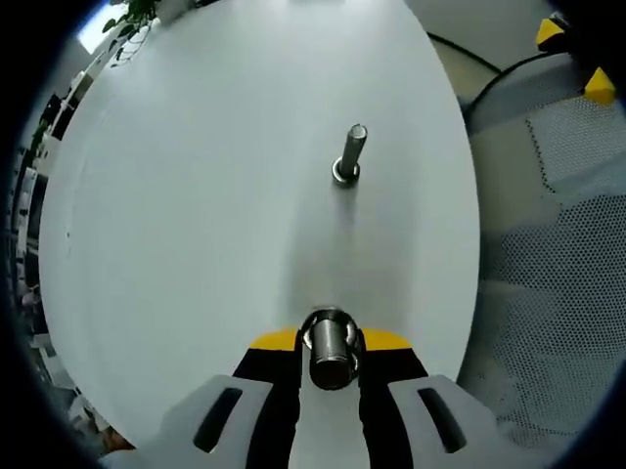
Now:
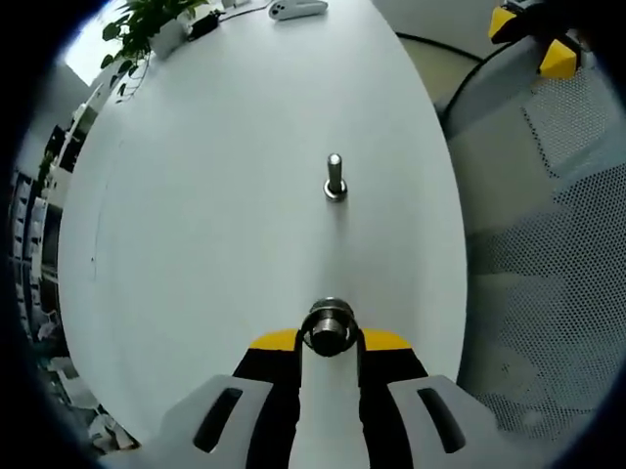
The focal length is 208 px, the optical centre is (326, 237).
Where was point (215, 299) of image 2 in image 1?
[199, 287]
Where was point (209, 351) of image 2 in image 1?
[191, 343]
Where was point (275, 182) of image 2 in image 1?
[276, 158]
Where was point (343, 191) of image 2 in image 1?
[355, 175]
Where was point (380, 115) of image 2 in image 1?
[398, 100]
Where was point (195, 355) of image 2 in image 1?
[175, 346]
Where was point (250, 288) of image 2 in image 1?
[239, 278]
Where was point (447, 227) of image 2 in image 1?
[459, 228]
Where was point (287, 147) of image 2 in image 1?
[292, 120]
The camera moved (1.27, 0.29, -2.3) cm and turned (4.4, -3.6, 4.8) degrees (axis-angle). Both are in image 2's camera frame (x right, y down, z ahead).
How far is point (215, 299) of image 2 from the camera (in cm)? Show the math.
In image 1: (199, 287)
Lens distortion: too large to triangulate
Estimated depth ≈ 17.9 cm
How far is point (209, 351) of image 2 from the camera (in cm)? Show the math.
In image 1: (191, 343)
Lens distortion: too large to triangulate
Estimated depth ≈ 17.1 cm
